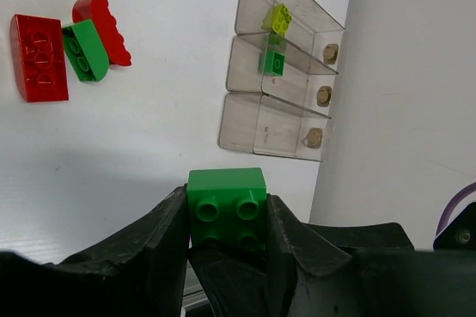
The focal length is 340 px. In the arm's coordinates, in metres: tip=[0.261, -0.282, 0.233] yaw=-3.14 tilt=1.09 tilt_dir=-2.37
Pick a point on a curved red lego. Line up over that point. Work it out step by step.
Curved red lego: pixel (104, 26)
Where the gripper would land: (21, 147)
Error right in the picture ≈ 0.062 m
Error up in the picture ≈ 0.099 m
Picture right, in the arm's axes = (cos(yaw), sin(yaw)) = (cos(-3.14), sin(-3.14)) = (-1.000, -0.002)
Picture up, in the arm's axes = (-sin(yaw), cos(yaw)) = (0.002, -1.000)
Move = error right × picture right + error up × picture up = 0.062 × (-1.000, -0.002) + 0.099 × (0.002, -1.000) = (-0.062, -0.099) m
Goal = tip + move = (0.261, -0.282) + (-0.062, -0.099) = (0.199, -0.381) m
Length of the move = √((-0.062)² + (-0.099)²) = 0.117 m
Lined up before the move (within 0.02 m)? 0.117 ≥ 0.02, so no
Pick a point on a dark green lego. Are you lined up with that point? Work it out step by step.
Dark green lego: pixel (227, 202)
Where the gripper would land: (21, 147)
Error right in the picture ≈ -0.013 m (measured parallel to the ground, though from here the point appears right of the landing spot)
Error up in the picture ≈ 0.004 m
Picture right, in the arm's axes = (cos(yaw), sin(yaw)) = (cos(-3.14), sin(-3.14)) = (-1.000, -0.002)
Picture up, in the arm's axes = (-sin(yaw), cos(yaw)) = (0.002, -1.000)
Move = error right × picture right + error up × picture up = -0.013 × (-1.000, -0.002) + 0.004 × (0.002, -1.000) = (0.013, -0.004) m
Goal = tip + move = (0.261, -0.282) + (0.013, -0.004) = (0.274, -0.286) m
Length of the move = √(0.013² + (-0.004)²) = 0.014 m
Lined up (within 0.02 m)? 0.014 < 0.02, so yes
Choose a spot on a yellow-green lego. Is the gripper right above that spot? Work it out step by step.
Yellow-green lego: pixel (277, 18)
Where the gripper would land: (21, 147)
Error right in the picture ≈ 0.346 m
Error up in the picture ≈ 0.148 m
Picture right, in the arm's axes = (cos(yaw), sin(yaw)) = (cos(-3.14), sin(-3.14)) = (-1.000, -0.002)
Picture up, in the arm's axes = (-sin(yaw), cos(yaw)) = (0.002, -1.000)
Move = error right × picture right + error up × picture up = 0.346 × (-1.000, -0.002) + 0.148 × (0.002, -1.000) = (-0.346, -0.149) m
Goal = tip + move = (0.261, -0.282) + (-0.346, -0.149) = (-0.085, -0.431) m
Length of the move = √((-0.346)² + (-0.149)²) = 0.377 m
Lined up (within 0.02 m)? 0.377 ≥ 0.02, so no
